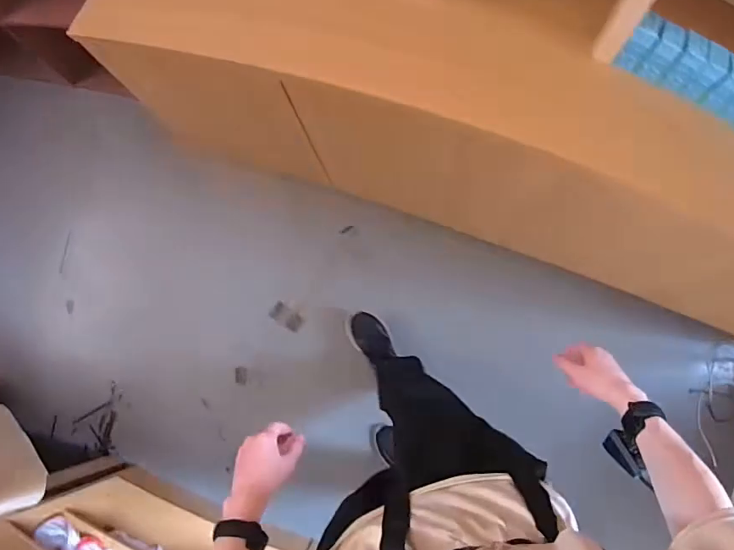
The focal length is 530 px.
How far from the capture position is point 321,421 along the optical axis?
1490 millimetres

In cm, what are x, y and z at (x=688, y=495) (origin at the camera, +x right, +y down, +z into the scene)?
(31.7, 21.9, 41.3)

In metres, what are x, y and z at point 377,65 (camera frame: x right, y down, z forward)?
(0.016, -0.373, 0.878)

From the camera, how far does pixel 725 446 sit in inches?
51.79

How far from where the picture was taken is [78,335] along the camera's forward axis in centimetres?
152.4

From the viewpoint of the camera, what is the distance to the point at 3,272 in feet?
5.291

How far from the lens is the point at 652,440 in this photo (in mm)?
499

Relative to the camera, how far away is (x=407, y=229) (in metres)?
1.344

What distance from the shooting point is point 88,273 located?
1541 mm

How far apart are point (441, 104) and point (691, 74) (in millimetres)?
434

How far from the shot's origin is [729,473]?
128.2 cm

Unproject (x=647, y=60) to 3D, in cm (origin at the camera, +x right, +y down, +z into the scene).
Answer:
(43.8, -34.2, 68.8)

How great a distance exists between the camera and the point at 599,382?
586 mm
